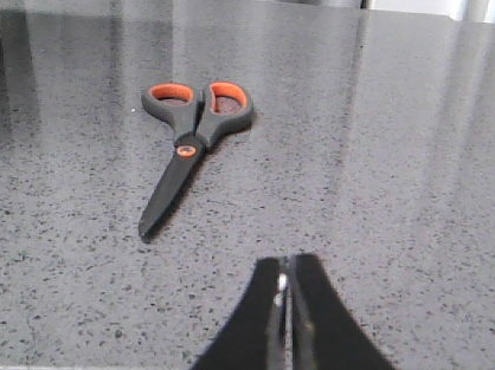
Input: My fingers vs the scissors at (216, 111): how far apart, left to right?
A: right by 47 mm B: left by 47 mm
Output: B: left by 47 mm
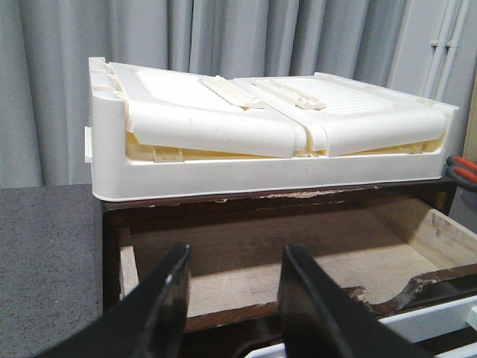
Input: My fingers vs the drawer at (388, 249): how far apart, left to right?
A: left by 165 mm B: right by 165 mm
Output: B: right by 165 mm
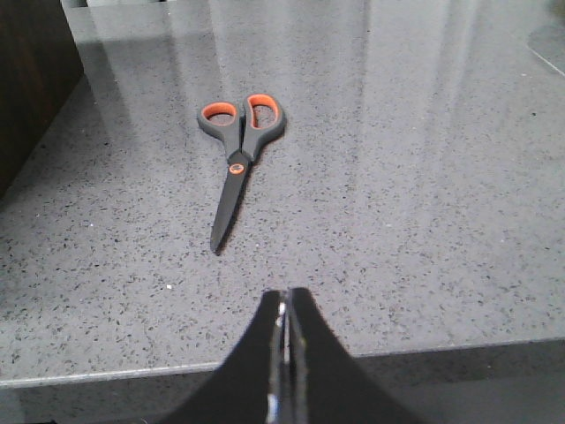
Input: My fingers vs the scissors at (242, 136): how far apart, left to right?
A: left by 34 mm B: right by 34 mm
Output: A: left by 34 mm
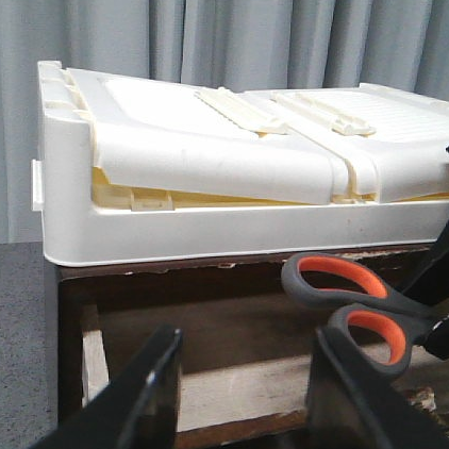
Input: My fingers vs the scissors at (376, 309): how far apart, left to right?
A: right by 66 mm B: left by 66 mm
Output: A: right by 66 mm
